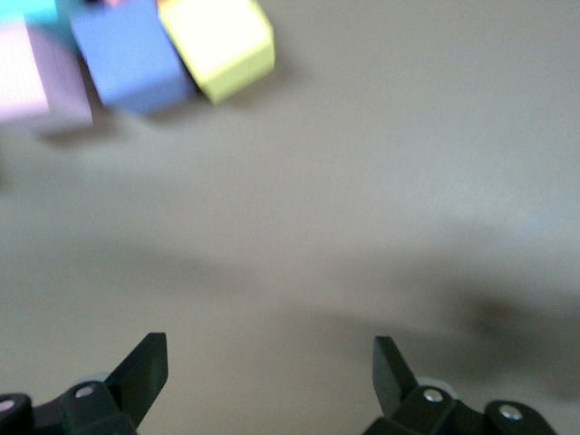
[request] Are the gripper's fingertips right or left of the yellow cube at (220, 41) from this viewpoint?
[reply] Right.
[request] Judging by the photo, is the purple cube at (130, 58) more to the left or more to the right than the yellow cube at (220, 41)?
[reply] Left.
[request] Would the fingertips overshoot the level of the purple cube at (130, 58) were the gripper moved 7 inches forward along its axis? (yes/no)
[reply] Yes.
